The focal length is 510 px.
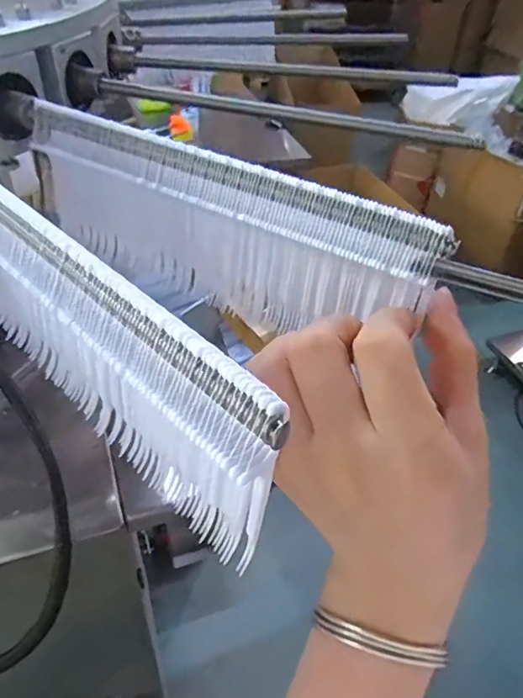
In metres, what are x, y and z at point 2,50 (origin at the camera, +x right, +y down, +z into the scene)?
(-0.126, -0.145, 0.246)

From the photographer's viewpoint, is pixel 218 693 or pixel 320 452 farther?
pixel 218 693

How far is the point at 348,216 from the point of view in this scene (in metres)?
0.20

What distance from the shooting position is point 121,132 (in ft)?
0.77

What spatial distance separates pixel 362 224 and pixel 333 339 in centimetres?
5.3

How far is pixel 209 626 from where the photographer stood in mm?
1178

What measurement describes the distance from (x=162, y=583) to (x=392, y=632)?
1.11 metres

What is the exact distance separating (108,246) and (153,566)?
3.536 ft

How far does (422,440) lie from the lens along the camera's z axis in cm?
16.6

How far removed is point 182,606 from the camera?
1.18 meters

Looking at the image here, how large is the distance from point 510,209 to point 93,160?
7.524ft

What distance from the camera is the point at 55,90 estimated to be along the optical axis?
0.906 ft

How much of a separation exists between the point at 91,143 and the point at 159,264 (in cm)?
6.5

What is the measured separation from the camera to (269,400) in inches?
4.69

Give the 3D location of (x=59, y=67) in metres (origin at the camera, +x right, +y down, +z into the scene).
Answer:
(-0.110, -0.153, 0.276)

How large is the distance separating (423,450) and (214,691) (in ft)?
3.96

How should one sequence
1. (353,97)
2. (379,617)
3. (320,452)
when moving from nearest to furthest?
(320,452), (379,617), (353,97)

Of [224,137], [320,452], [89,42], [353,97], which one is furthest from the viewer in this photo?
[353,97]

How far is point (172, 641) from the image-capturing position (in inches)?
44.65

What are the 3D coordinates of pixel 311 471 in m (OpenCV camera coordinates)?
(0.018, 0.044, 0.183)

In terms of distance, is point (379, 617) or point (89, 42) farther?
point (89, 42)

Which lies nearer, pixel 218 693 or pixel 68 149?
pixel 68 149

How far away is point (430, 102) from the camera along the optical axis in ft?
7.37
